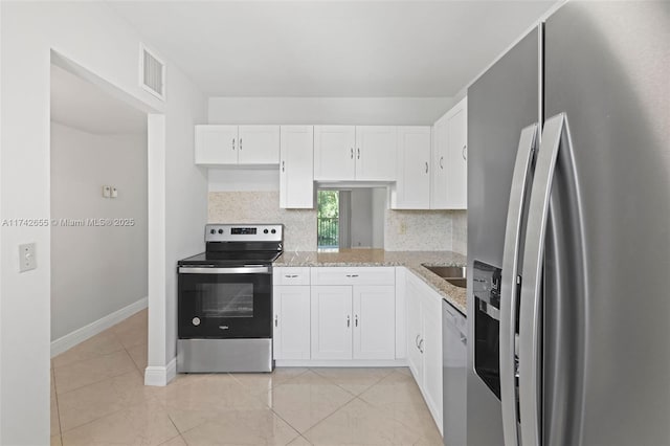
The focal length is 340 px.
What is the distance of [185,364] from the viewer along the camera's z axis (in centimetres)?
279

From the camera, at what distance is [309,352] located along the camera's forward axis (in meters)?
2.85

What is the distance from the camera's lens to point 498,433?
2.81 feet

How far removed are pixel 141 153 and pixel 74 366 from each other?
265 centimetres

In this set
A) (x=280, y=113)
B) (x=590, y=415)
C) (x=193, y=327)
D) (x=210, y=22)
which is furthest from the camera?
(x=280, y=113)

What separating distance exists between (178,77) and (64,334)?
2.71 m

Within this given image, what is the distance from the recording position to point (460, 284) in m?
2.45

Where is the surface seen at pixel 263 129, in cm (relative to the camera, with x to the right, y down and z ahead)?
(-67, -88, 319)

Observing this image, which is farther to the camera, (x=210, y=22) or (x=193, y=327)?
(x=193, y=327)

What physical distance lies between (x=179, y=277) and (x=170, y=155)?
988 mm

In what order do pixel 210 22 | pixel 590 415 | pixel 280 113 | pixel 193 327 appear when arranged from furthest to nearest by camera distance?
pixel 280 113 > pixel 193 327 > pixel 210 22 > pixel 590 415

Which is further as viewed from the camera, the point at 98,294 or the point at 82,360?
the point at 98,294

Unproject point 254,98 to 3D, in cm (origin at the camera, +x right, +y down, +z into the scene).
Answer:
(-82, -128, 349)

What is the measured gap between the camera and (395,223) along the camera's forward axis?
3.55 m

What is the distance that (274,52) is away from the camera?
8.31 feet

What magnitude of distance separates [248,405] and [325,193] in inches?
79.4

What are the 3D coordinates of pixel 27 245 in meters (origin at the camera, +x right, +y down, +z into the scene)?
(-1.30, 0.10, 1.43)

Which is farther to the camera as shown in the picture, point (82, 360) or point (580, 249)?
point (82, 360)

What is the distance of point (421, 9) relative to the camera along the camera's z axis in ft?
6.58

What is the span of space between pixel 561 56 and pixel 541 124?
125 millimetres

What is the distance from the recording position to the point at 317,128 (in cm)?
318

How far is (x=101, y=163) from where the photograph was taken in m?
3.86

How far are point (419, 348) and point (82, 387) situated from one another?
257 cm
